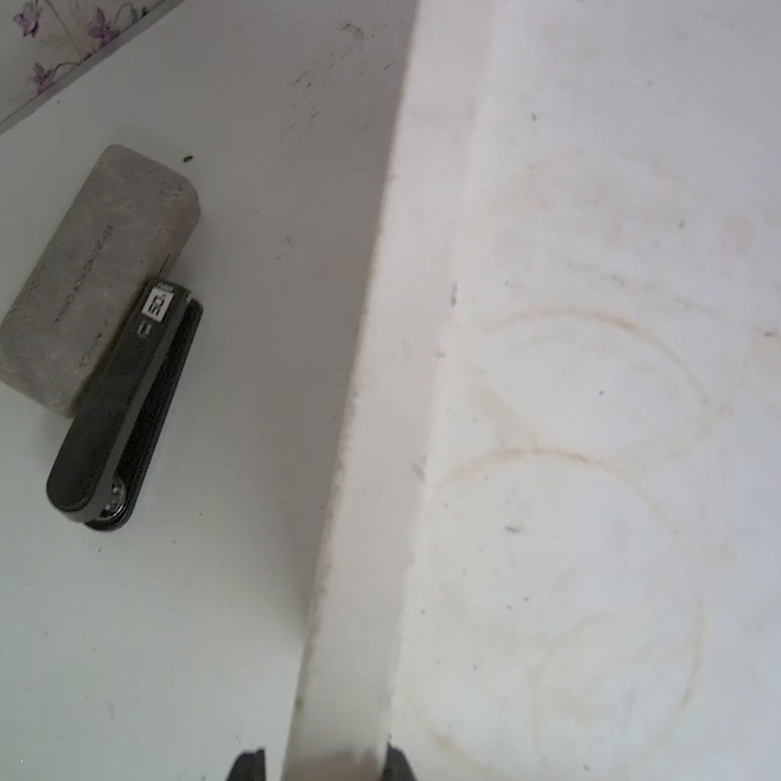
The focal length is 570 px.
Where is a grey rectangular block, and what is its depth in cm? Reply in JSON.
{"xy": [125, 229], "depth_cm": 35.9}
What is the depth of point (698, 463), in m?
0.124
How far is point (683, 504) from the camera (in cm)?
12.3
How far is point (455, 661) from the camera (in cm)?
12.1
